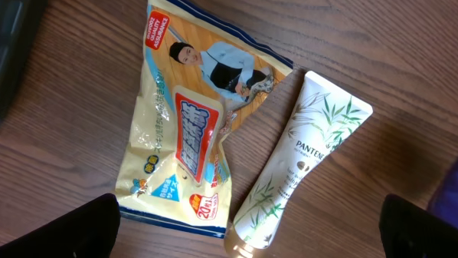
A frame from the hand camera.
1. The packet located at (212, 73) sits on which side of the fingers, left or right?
left
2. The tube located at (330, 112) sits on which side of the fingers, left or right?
right
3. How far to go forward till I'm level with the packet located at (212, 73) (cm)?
12.6
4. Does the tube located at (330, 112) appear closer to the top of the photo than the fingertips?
yes
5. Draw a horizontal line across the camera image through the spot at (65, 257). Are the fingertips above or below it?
above
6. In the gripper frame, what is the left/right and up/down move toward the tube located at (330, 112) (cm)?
8.3 to the right, 2.7 down
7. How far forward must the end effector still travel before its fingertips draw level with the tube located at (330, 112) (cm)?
14.9
